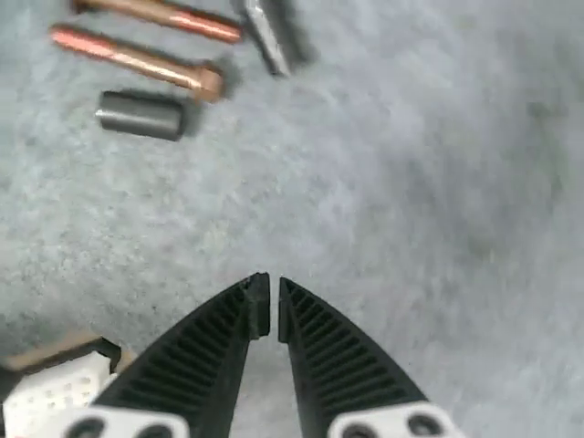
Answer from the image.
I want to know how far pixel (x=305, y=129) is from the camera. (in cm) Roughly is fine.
20 cm or so.

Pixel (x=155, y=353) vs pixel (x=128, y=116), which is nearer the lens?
Pixel (x=155, y=353), it seems.

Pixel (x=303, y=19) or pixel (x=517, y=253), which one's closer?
Pixel (x=303, y=19) is closest.

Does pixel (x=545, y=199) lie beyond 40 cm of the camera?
no

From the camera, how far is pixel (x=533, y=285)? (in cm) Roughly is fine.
I'd estimate 24 cm.

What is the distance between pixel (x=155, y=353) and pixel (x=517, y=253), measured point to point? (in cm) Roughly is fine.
21 cm or so.

